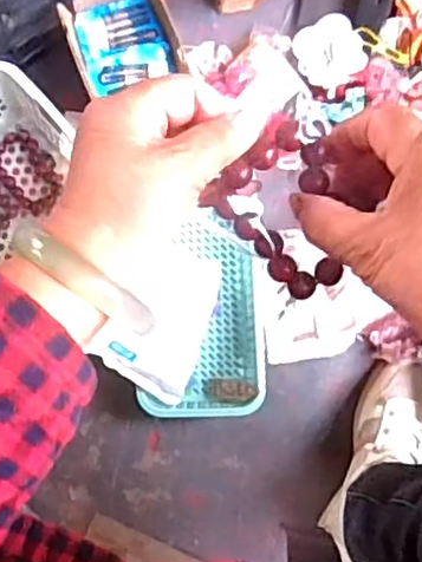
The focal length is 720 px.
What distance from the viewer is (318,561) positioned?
0.404 meters

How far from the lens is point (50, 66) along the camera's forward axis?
78.8 centimetres

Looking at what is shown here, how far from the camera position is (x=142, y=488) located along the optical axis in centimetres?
76.7

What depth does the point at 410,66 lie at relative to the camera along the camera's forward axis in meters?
0.818

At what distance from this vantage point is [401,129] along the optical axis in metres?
0.316

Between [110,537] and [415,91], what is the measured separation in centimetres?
58.2

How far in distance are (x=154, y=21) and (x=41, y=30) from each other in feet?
0.420

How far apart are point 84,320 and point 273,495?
531mm

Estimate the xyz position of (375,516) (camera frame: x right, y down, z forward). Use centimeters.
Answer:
(14.2, 20.7, 64.5)

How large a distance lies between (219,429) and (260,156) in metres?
0.484

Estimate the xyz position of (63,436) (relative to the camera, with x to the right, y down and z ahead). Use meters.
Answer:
(-0.065, 0.068, 0.307)

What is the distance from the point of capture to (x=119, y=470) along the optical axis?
768 millimetres

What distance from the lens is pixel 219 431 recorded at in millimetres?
776

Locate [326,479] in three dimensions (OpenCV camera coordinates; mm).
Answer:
(120, 212, 777)

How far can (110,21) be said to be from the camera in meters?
0.721

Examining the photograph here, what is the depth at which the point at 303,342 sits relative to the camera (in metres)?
0.753
